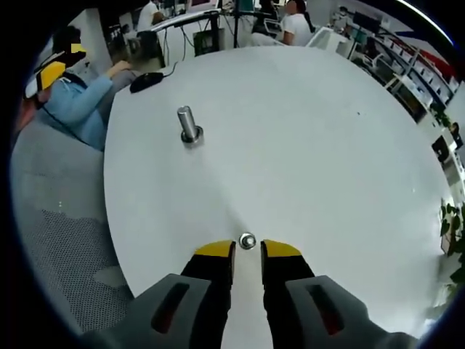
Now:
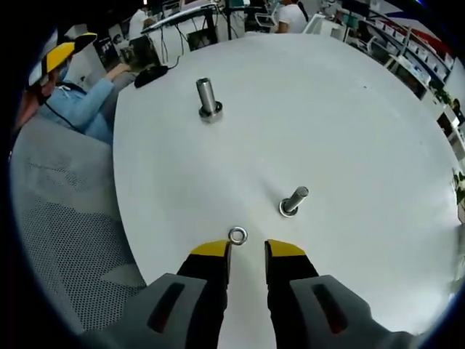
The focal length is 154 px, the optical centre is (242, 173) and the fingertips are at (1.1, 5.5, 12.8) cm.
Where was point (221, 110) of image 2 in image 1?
[202, 134]
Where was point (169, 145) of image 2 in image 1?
[152, 164]
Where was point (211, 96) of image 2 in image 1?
[191, 123]
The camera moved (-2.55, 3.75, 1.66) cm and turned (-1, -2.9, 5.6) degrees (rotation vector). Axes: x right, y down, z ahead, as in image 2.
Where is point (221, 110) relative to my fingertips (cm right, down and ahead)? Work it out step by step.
In image 1: (202, 134)
Lens distortion: too large to triangulate
Depth ~ 20.9 cm
Right of the camera ~ -3.1 cm
Down from the camera ~ -9.2 cm
Offset = (right, down, depth) - fingertips = (-3.1, -9.2, 20.9) - (1.1, 5.5, 12.8) = (-4.2, -14.7, 8.1) cm
Would the fingertips close on that exact spot? no
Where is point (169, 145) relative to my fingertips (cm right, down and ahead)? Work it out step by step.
In image 1: (152, 164)
Lens distortion: too large to triangulate
Depth ~ 20.7 cm
Right of the camera ~ -10.8 cm
Down from the camera ~ -4.2 cm
Offset = (right, down, depth) - fingertips = (-10.8, -4.2, 20.7) - (1.1, 5.5, 12.8) = (-11.9, -9.7, 7.9) cm
Would the fingertips close on that exact spot? no
